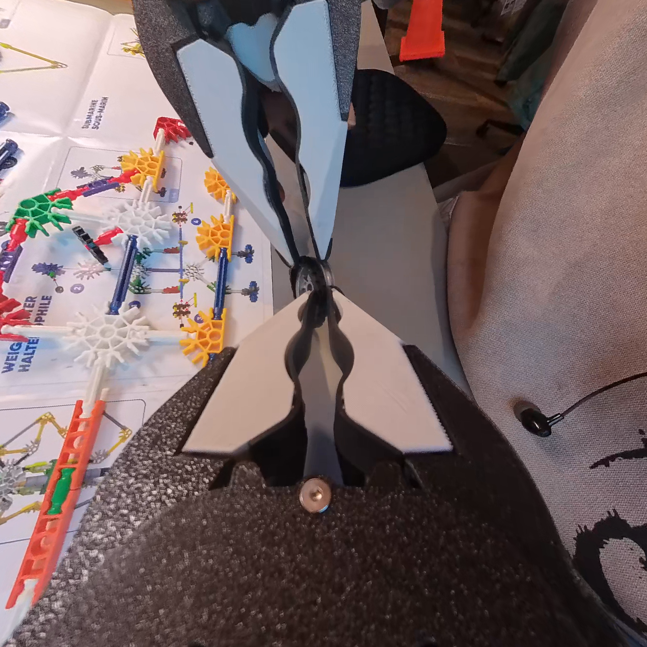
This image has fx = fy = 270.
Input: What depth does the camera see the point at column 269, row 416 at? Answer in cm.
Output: I'd estimate 7 centimeters.
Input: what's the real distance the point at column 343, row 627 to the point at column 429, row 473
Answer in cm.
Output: Estimated: 3 centimeters.
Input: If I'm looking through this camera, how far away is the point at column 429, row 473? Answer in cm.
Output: The camera is 6 centimeters from the point at column 429, row 473.
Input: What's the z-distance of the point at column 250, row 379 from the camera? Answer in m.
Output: Depth: 0.08 meters.
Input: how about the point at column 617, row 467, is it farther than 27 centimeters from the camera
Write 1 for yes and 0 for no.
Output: 0
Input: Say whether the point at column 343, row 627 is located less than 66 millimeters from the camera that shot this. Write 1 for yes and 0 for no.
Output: 1
